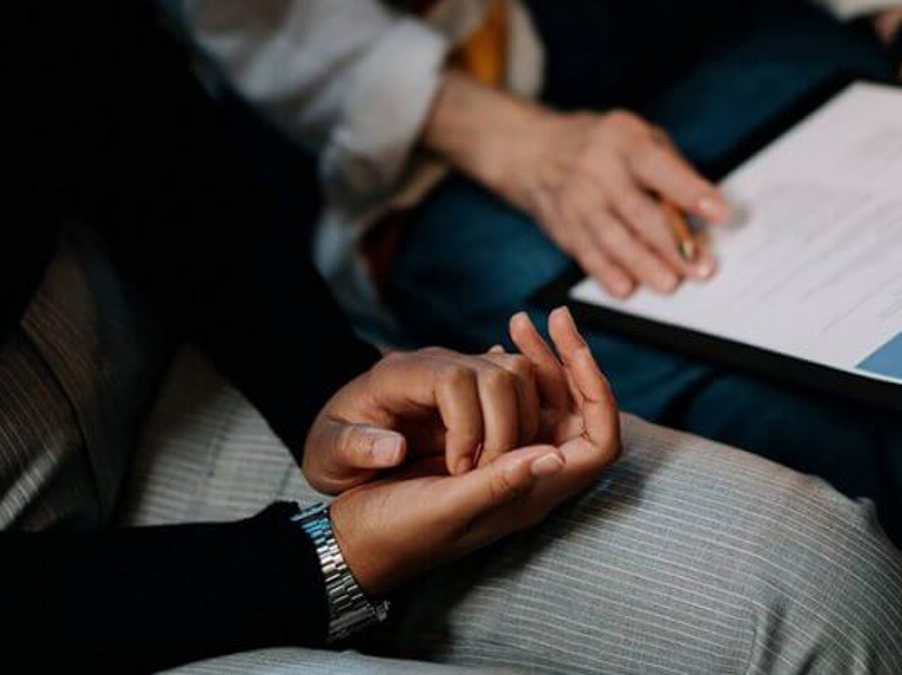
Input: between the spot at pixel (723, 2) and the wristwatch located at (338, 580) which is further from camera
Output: the spot at pixel (723, 2)
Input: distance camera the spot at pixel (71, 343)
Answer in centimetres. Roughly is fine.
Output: approx. 105 centimetres
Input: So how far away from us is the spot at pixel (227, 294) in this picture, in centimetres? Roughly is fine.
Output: approx. 107 centimetres
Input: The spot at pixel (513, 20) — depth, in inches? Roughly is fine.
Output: approx. 51 inches
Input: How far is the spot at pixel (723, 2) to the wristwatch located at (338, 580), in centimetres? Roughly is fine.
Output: approx. 50 centimetres
